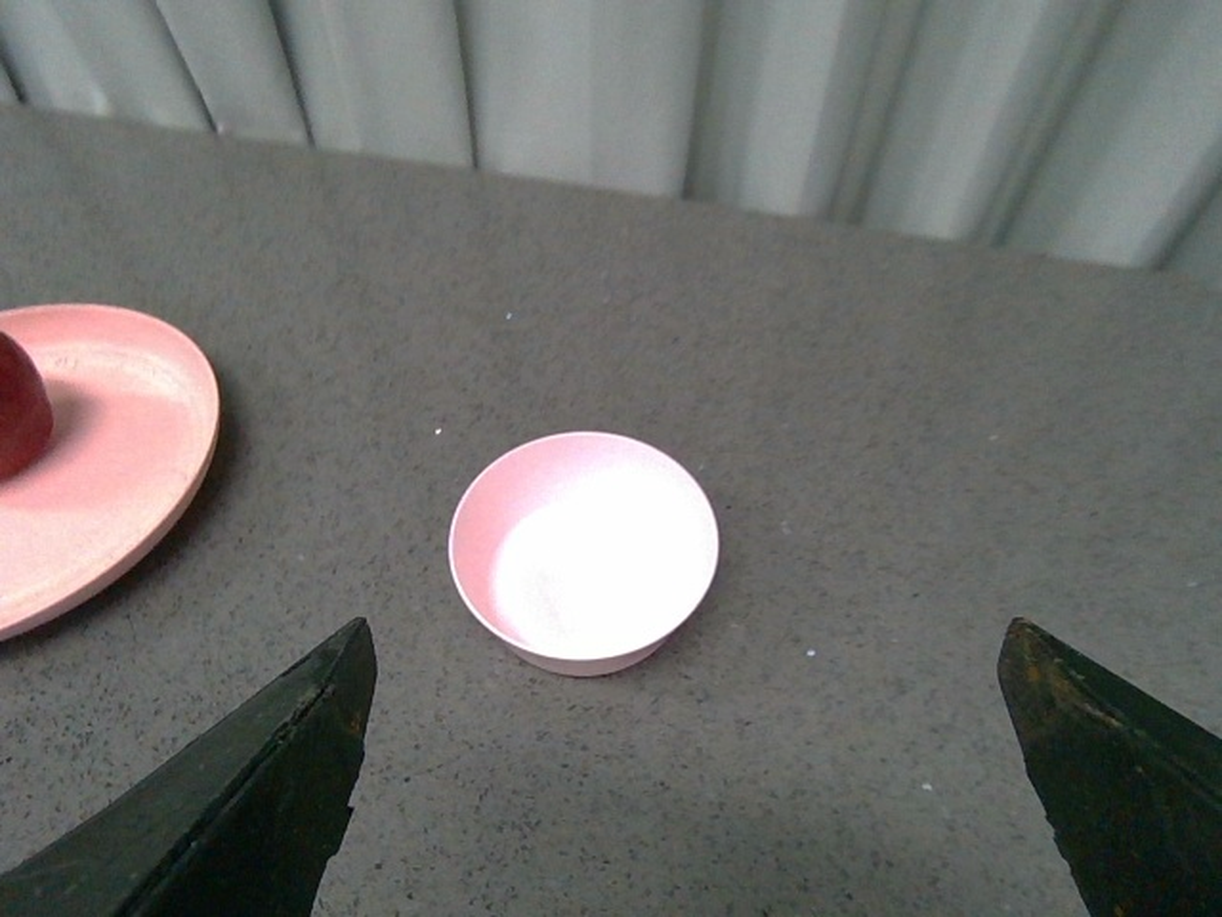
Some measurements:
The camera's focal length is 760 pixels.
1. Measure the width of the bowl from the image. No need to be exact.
approximately 5 inches
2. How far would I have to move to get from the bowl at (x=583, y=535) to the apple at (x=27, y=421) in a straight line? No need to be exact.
approximately 12 inches
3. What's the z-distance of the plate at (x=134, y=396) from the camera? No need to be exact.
approximately 18 inches
